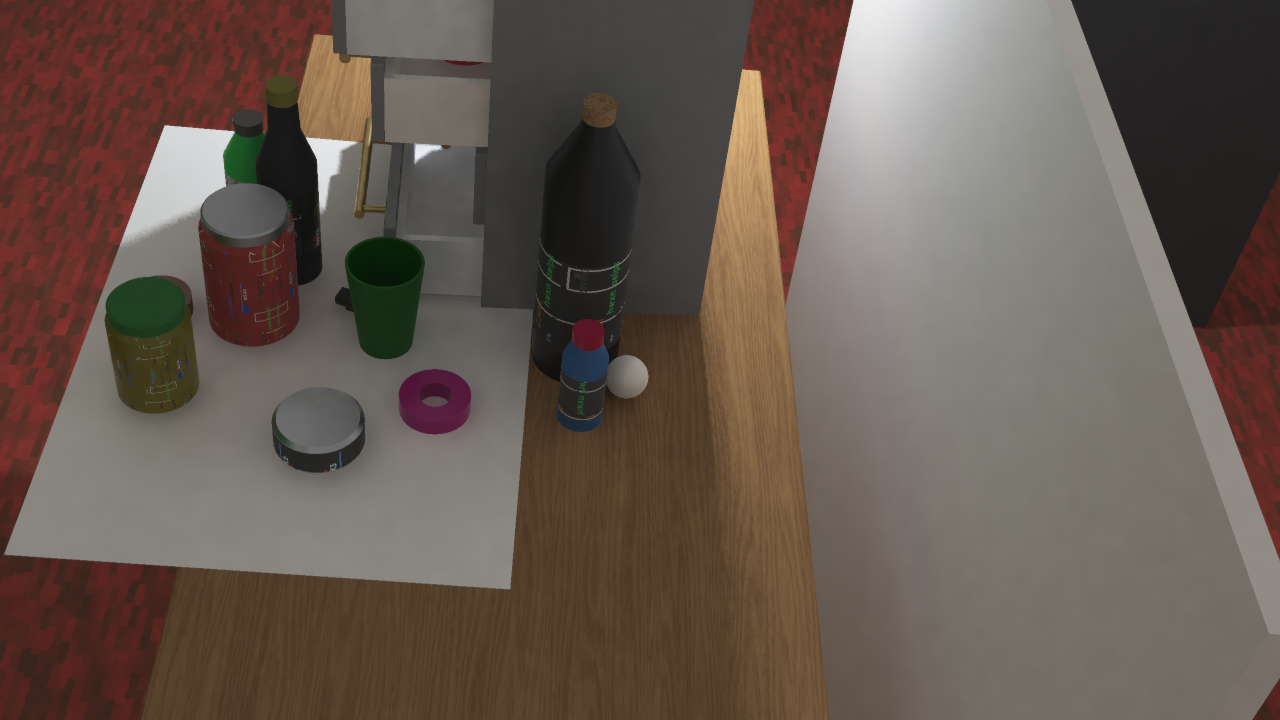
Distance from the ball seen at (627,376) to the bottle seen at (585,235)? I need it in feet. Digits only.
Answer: 0.5
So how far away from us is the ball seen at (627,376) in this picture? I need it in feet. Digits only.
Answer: 5.1
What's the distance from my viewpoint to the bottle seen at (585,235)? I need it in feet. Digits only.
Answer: 4.8
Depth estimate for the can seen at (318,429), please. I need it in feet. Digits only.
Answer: 4.8
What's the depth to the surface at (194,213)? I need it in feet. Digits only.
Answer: 5.6
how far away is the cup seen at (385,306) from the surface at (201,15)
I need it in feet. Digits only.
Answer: 6.2
